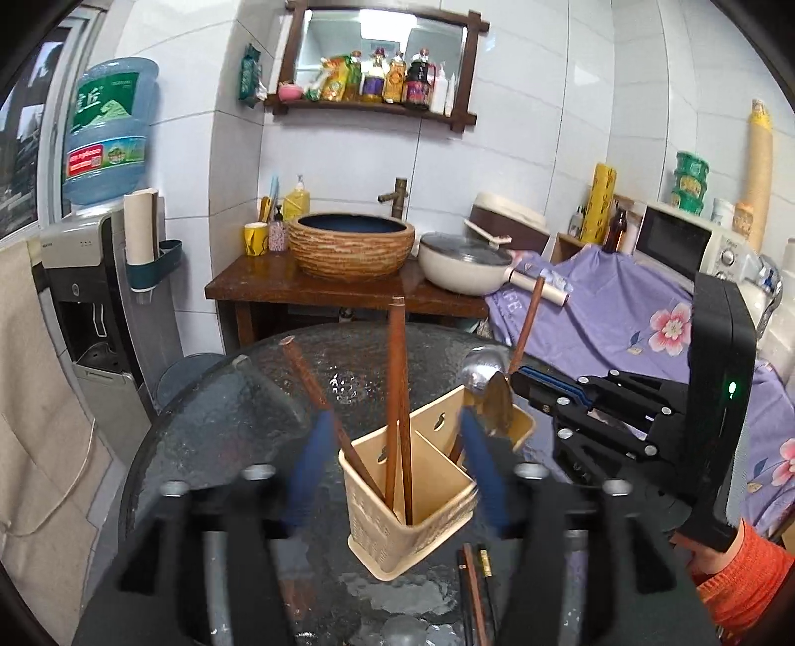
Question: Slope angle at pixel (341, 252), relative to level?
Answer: Approximately 82°

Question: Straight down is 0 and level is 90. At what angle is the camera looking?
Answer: Approximately 62°

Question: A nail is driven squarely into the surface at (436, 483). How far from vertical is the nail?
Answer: Approximately 89°

